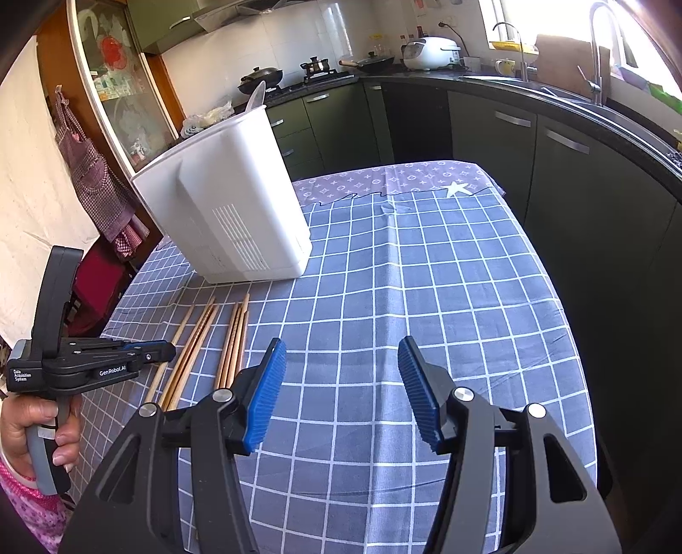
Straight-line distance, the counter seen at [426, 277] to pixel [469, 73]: 121.5 centimeters.
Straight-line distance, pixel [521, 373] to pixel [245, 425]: 17.0 centimeters.
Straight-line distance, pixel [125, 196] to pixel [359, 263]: 129.2 centimeters.
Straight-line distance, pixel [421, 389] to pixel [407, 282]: 14.0 centimeters.
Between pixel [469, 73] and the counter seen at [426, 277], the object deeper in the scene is pixel [469, 73].
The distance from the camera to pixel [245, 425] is 6.4 centimeters.
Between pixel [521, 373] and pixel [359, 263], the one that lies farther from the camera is pixel [359, 263].
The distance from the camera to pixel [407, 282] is 21.9 centimeters.
